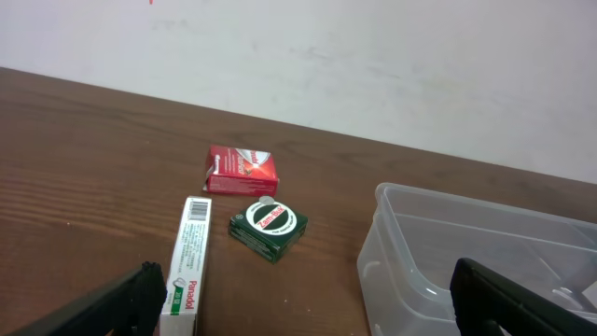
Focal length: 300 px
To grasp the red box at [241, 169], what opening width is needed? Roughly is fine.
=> 9 cm.
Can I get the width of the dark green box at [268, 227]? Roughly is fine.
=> 6 cm.
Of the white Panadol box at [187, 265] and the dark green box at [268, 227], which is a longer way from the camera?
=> The dark green box.
